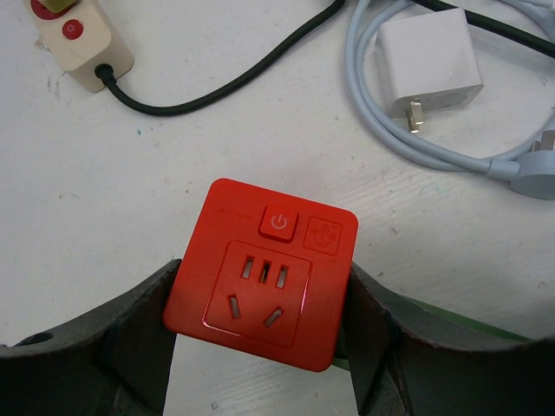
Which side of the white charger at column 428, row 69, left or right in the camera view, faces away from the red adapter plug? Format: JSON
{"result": "right"}
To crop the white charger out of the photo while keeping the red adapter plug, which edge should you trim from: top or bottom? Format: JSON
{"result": "top"}
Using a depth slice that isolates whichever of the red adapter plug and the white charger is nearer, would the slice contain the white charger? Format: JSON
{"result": "no"}
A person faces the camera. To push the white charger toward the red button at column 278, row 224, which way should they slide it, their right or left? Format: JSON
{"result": "right"}
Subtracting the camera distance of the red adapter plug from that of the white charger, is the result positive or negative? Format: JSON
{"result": "positive"}
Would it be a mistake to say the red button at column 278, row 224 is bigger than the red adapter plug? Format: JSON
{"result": "yes"}
